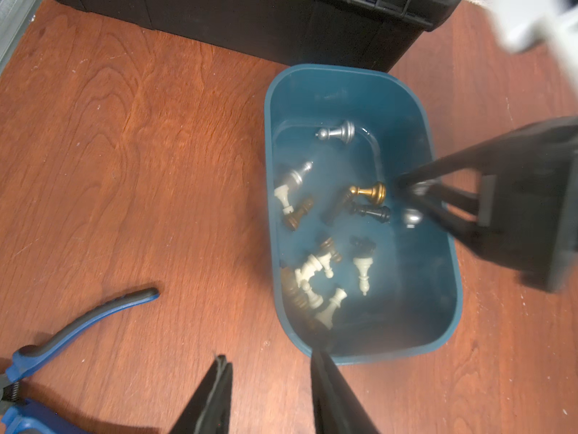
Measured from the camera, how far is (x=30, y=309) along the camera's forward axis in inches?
7.55

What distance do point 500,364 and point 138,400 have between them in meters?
0.38

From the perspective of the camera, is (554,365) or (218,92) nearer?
(218,92)

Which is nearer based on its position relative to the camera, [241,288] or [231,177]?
[241,288]

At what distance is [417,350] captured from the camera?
196 millimetres

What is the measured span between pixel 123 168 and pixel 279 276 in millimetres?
190

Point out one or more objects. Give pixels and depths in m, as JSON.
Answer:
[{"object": "table", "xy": [121, 150], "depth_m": 0.240}]

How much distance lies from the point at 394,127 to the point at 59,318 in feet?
1.22

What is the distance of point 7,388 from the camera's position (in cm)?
16.6

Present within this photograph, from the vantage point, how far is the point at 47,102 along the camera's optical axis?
0.769ft

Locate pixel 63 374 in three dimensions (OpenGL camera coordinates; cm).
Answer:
(-18.7, -12.2, -18.8)

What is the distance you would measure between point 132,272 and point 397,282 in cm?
27.0

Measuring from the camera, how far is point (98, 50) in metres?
0.26

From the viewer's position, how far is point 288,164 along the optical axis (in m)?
0.27

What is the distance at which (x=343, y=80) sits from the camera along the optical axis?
25.5 cm

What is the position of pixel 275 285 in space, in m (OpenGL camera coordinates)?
(-0.011, -0.048, -0.180)

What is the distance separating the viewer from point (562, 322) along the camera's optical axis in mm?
319
